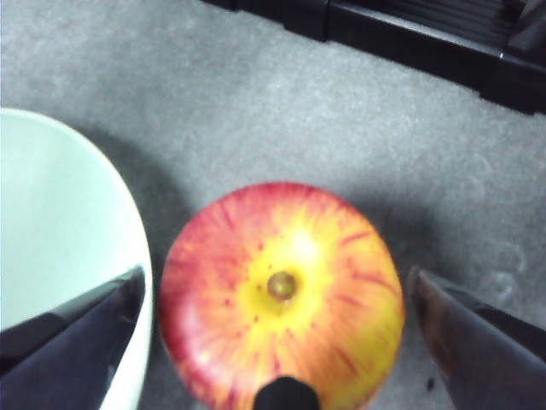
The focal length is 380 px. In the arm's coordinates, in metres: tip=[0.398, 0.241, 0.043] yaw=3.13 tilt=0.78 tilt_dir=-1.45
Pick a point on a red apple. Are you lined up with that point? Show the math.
Red apple: pixel (341, 255)
Where the gripper would land if lowered vertically: (279, 278)
Offset right in the image ≈ 0.020 m
Offset up in the image ≈ -0.003 m
Image right, in the arm's axes = (cos(yaw), sin(yaw)) = (cos(3.13), sin(3.13)) = (-1.000, 0.012)
Image up, in the arm's axes = (-sin(yaw), cos(yaw)) = (-0.012, -1.000)
Move = offset right · image right + offset up · image up = 0.020 · (-1.000, 0.012) + (-0.003) · (-0.012, -1.000) = (-0.020, 0.003) m
Goal = tip + move = (0.398, 0.241) + (-0.020, 0.003) = (0.378, 0.244) m
Distance to move = √((-0.020)² + 0.003²) = 0.02022 m
Lined up (within 0.02 m)? 0.02022 ≥ 0.02, so no
